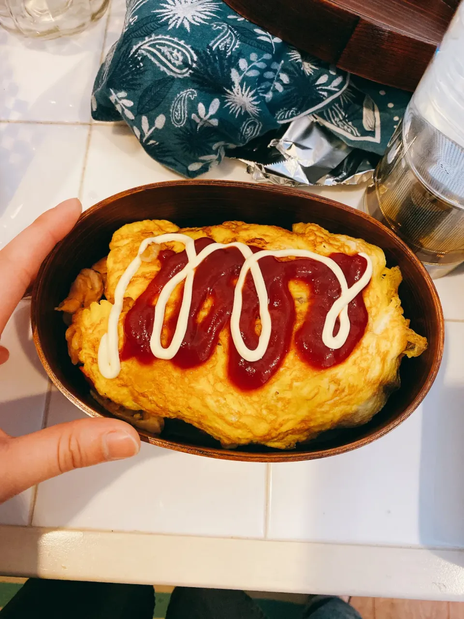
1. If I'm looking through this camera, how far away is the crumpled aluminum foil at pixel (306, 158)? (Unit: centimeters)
32.1 centimeters
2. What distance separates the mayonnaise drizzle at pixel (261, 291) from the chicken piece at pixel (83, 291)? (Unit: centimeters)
8.5 centimeters
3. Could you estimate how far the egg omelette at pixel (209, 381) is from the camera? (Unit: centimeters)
26.0 centimeters
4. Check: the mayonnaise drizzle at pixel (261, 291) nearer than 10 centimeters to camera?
No
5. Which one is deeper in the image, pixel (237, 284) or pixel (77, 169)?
Pixel (77, 169)
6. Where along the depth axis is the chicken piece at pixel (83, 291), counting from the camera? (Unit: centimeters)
28.7 centimeters
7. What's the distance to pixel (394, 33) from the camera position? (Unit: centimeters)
26.3 centimeters
